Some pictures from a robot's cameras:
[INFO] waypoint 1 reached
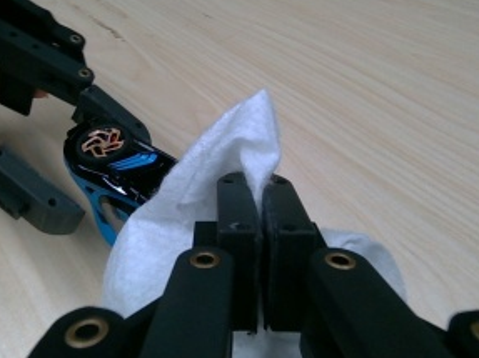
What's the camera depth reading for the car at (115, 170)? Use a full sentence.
The camera is separated from the car at (115, 170) by 134 millimetres.
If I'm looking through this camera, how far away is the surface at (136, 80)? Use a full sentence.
The image puts the surface at (136, 80) at a depth of 274 millimetres.
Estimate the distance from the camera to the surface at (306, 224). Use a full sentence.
By my estimate, the surface at (306, 224) is 78 millimetres from the camera.
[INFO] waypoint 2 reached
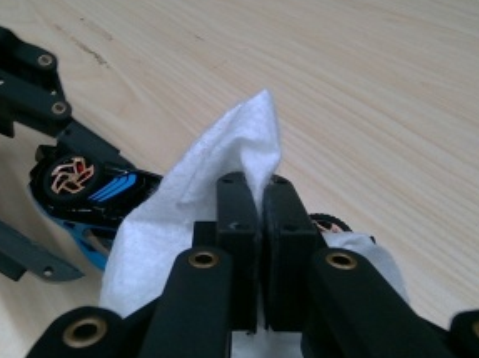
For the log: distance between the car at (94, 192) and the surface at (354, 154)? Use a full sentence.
Measured in 3D, the distance from the car at (94, 192) to the surface at (354, 154) is 157 millimetres.
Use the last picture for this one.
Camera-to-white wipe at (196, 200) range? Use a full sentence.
The white wipe at (196, 200) lies at roughly 94 millimetres from the camera.
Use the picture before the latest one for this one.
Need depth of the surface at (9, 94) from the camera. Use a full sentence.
By my estimate, the surface at (9, 94) is 184 millimetres from the camera.
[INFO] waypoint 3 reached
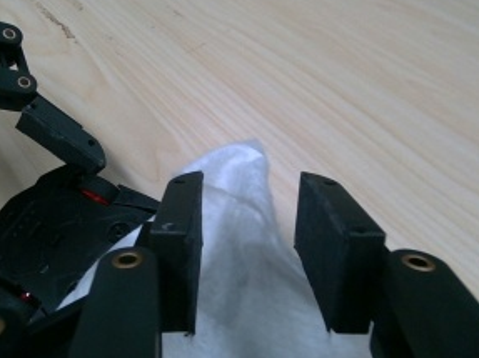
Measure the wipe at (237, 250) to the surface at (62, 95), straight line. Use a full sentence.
Measured in 3D, the distance from the wipe at (237, 250) to the surface at (62, 95) is 155 millimetres.
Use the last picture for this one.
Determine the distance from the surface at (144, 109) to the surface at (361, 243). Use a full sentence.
The surface at (361, 243) lies at a distance from the surface at (144, 109) of about 185 millimetres.
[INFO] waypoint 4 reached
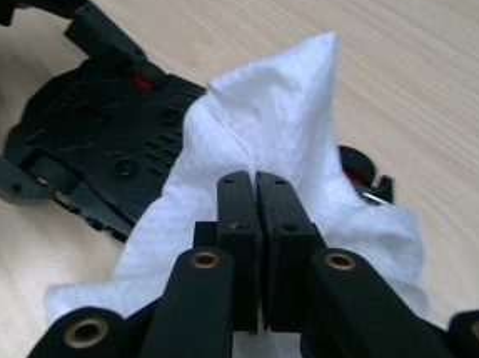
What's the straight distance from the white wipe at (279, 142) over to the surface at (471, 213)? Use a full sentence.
The actual distance between the white wipe at (279, 142) and the surface at (471, 213) is close to 113 millimetres.
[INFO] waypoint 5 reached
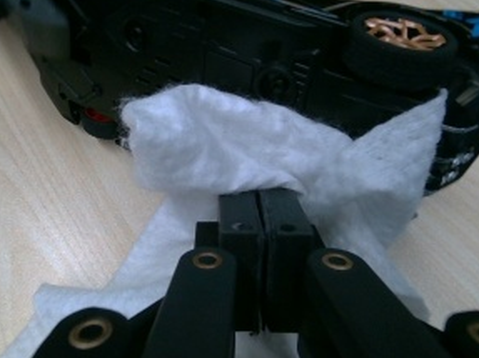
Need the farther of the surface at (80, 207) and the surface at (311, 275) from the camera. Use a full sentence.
Of the surface at (80, 207) and the surface at (311, 275), the one farther from the camera is the surface at (80, 207).
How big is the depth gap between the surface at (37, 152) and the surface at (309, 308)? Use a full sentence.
Measured from the camera, the surface at (37, 152) sits behind the surface at (309, 308) by 72 millimetres.
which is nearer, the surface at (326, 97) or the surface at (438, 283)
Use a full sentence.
Between the surface at (326, 97) and the surface at (438, 283), the lens is nearest to the surface at (326, 97).
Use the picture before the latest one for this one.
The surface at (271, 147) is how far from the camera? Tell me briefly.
The depth at the surface at (271, 147) is 98 millimetres.
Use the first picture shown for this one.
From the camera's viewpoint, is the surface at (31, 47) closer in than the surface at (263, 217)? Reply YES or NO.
NO
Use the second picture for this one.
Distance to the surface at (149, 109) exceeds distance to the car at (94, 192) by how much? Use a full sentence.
Subtracting the depth of the car at (94, 192) from that of the surface at (149, 109) gives 115 millimetres.
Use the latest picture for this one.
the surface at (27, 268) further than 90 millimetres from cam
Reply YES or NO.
YES
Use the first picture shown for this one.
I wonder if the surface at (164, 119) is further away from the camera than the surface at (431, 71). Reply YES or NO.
NO
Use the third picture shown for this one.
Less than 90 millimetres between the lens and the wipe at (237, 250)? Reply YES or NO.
NO
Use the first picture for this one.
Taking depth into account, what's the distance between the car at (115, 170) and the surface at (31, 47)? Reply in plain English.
Straight-line distance, the car at (115, 170) to the surface at (31, 47): 80 millimetres.
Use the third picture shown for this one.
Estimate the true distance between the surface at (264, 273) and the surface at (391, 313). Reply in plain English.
Straight-line distance, the surface at (264, 273) to the surface at (391, 313): 108 millimetres.
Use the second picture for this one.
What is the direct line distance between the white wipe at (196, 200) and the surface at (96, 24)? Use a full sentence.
A straight line from the white wipe at (196, 200) to the surface at (96, 24) would be 308 millimetres long.
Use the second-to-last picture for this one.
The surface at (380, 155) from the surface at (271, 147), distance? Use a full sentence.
As the crow flies, the surface at (380, 155) to the surface at (271, 147) is 98 millimetres.
